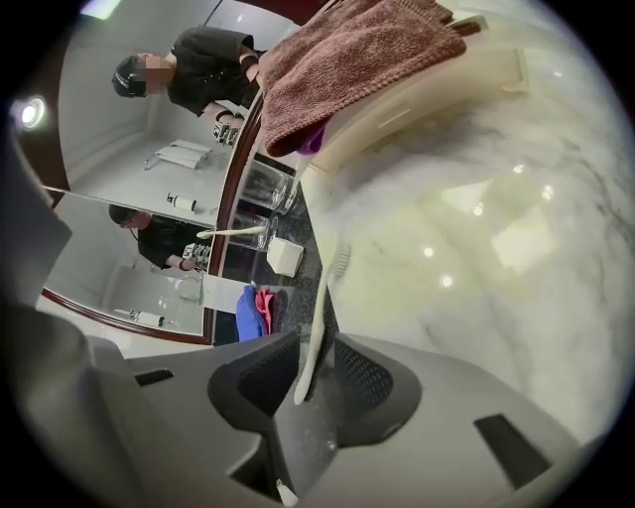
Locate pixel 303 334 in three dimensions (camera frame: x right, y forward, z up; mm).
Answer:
(-18, 154, -86)

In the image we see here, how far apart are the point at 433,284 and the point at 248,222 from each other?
30.1cm

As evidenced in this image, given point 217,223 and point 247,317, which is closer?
point 247,317

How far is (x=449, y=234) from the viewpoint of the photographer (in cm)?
6.3

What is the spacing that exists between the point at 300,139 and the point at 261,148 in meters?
0.224

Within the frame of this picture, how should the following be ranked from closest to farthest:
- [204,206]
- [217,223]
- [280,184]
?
[280,184], [217,223], [204,206]

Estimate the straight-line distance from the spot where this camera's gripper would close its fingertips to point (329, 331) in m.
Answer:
0.025

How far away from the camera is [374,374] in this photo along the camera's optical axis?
59mm

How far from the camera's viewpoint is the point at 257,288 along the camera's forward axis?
1.217 feet

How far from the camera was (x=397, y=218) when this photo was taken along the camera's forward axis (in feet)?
0.301

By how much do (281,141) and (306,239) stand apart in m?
0.119

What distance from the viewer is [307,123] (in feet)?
0.250

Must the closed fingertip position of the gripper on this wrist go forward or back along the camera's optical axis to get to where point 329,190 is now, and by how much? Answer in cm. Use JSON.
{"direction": "forward", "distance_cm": 6.3}

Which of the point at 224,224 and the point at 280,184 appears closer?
the point at 280,184

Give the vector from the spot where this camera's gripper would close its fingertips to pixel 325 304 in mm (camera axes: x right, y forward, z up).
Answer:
(13, 28, 10)

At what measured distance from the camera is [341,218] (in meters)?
0.141

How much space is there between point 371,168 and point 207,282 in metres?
0.441

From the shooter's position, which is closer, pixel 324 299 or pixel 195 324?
pixel 324 299

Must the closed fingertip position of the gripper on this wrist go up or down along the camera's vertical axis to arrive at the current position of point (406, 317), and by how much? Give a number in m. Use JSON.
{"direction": "up", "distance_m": 0.019}

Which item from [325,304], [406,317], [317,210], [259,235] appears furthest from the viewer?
[259,235]

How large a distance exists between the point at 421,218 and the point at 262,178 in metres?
0.267

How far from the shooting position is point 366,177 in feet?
0.403

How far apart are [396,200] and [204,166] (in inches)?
57.64

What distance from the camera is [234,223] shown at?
0.990 feet

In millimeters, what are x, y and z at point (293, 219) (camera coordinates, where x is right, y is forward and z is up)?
(-44, 248, 65)

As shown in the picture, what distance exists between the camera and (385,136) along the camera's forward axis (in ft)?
0.354

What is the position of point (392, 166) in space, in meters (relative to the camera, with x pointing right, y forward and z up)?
(0.058, 0.101, 0.073)
